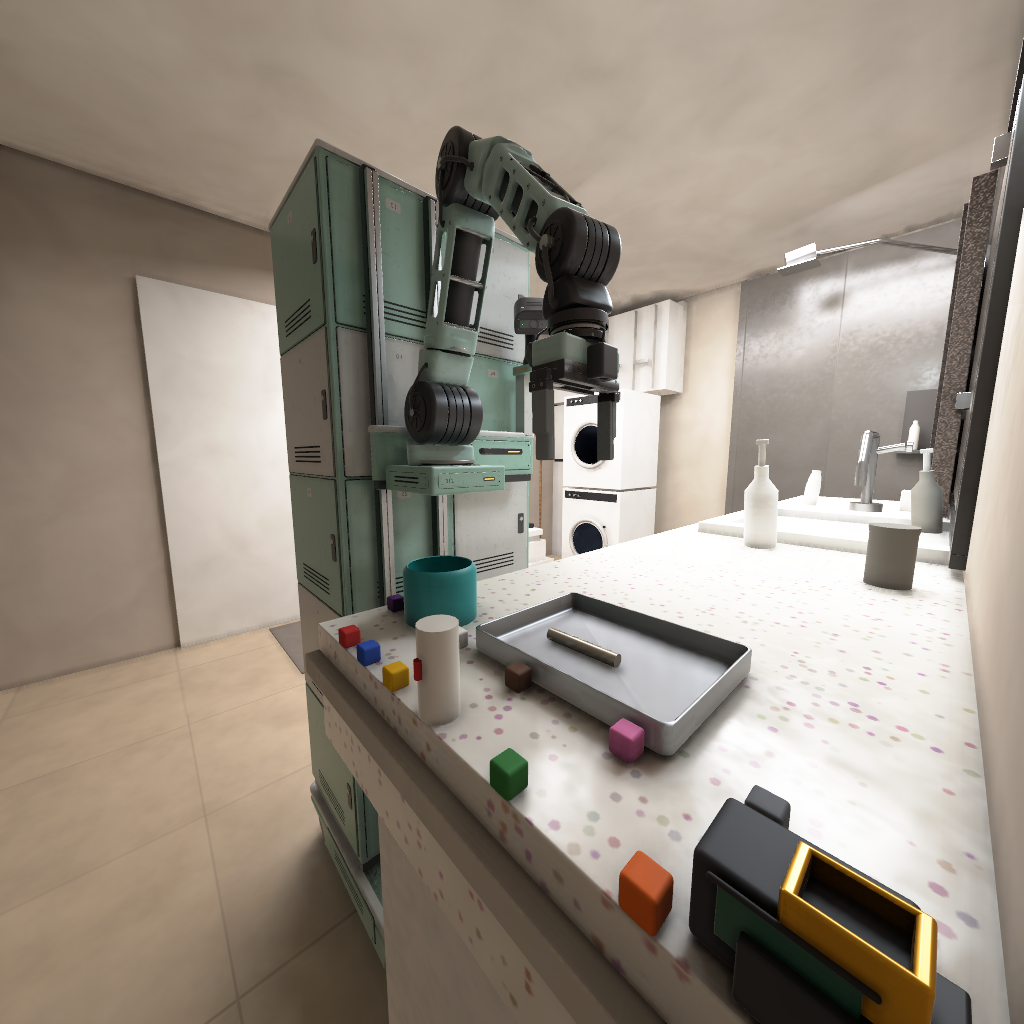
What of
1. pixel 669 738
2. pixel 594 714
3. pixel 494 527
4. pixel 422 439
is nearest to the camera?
pixel 669 738

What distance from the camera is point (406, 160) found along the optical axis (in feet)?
6.286

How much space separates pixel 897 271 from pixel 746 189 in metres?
1.260

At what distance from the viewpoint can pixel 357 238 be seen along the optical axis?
2.590ft

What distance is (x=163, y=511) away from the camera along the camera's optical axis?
91.22 inches

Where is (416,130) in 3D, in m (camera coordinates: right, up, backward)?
(-0.416, 1.661, -1.740)

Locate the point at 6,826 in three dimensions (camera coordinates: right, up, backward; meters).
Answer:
(-1.580, -0.983, -1.249)

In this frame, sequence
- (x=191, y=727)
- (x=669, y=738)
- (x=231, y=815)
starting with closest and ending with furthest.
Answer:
(x=669, y=738)
(x=231, y=815)
(x=191, y=727)

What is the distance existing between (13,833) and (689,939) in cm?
206.3

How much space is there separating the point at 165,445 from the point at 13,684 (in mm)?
1374

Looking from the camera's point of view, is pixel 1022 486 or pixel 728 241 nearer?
pixel 1022 486

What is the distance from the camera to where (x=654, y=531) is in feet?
13.143

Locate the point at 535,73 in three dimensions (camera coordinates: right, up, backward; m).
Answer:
(0.087, 1.626, -1.482)

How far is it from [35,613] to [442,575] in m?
2.775

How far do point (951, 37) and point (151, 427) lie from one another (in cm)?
380.3

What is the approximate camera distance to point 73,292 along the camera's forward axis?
6.569 feet

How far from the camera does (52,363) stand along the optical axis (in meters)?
1.979

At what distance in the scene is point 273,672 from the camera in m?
2.138

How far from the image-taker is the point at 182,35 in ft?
4.418

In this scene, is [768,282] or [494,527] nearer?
[494,527]

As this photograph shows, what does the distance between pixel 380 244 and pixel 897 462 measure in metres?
3.313

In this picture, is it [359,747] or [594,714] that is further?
[359,747]

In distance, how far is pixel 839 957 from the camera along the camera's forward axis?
15.5 centimetres
